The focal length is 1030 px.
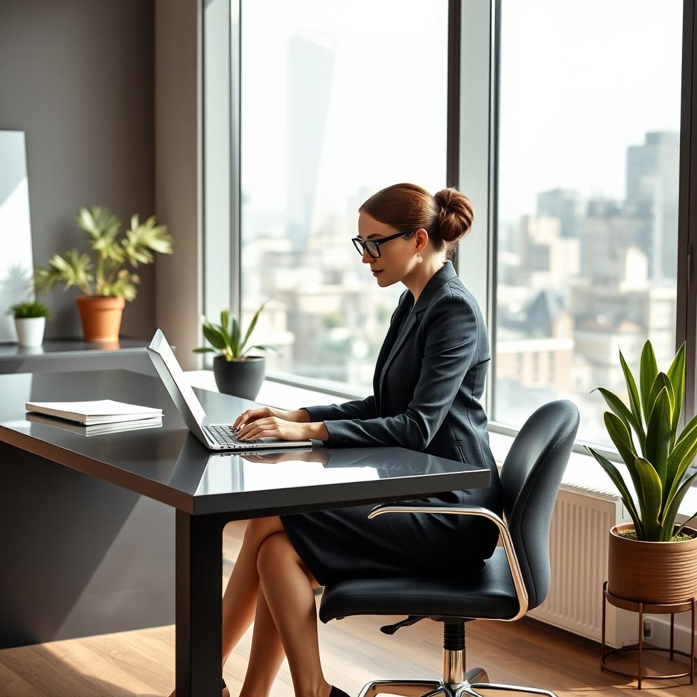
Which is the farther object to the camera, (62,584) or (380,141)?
(380,141)

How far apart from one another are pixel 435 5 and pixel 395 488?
2889 mm

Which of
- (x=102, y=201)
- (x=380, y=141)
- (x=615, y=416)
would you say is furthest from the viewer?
(x=102, y=201)

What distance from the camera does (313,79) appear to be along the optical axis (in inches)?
205

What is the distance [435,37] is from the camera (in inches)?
172

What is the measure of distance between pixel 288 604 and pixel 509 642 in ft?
4.46

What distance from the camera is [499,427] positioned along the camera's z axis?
4117mm

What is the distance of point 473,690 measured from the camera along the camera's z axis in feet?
8.60

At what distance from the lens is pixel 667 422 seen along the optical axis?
2900 mm

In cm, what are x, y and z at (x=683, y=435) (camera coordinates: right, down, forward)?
(96, 25, 294)

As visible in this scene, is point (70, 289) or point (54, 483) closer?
point (54, 483)

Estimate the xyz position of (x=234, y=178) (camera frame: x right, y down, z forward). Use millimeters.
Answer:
(-627, -933, 5648)

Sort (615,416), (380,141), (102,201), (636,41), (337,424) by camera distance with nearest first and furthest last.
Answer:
(337,424) → (615,416) → (636,41) → (380,141) → (102,201)

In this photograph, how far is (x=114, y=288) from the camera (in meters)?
5.46

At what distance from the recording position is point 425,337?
2.53m

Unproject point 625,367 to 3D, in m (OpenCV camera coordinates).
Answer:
(0.80, 0.05, 2.97)

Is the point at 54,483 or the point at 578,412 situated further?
the point at 54,483

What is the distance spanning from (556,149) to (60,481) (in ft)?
7.16

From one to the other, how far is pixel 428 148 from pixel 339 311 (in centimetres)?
102

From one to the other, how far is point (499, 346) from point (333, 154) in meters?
1.50

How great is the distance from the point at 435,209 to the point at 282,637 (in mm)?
1107

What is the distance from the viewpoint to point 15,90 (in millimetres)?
5395

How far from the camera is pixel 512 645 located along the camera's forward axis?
11.1 ft
